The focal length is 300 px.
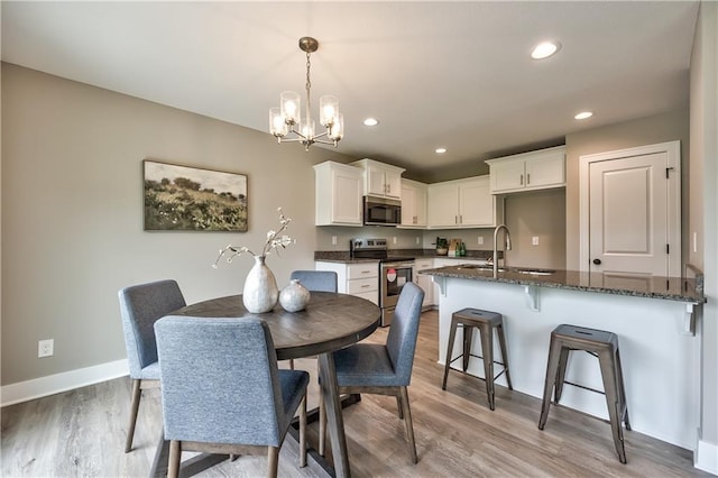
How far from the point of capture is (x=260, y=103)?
2.77 meters

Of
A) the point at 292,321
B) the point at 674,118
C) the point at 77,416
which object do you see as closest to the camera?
the point at 292,321

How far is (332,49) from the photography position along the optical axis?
199 cm

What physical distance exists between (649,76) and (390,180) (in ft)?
9.45

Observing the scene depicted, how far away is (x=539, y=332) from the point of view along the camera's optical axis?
2250 millimetres

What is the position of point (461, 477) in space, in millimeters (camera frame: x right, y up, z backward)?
(505, -1174, -1486)

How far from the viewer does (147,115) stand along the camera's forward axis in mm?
2721

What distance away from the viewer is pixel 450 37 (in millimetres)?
1879

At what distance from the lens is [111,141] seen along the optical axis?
2.55 metres

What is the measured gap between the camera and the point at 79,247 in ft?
7.89

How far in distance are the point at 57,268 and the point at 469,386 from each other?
3.34 meters

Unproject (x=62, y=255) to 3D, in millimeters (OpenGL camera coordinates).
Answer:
(-2298, -126, -2338)

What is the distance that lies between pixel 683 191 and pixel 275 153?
4.19m

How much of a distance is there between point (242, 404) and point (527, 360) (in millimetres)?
2133

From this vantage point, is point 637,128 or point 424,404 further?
point 637,128

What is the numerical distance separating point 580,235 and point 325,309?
3.19m

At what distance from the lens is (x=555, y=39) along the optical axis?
189cm

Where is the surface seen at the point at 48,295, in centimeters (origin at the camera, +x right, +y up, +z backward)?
(-235, -43, -229)

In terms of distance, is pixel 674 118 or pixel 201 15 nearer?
pixel 201 15

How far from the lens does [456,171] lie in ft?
17.4

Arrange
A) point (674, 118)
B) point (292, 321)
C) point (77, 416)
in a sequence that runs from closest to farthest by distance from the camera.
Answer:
point (292, 321)
point (77, 416)
point (674, 118)

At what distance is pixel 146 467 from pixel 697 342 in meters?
2.99

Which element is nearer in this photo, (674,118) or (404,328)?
(404,328)
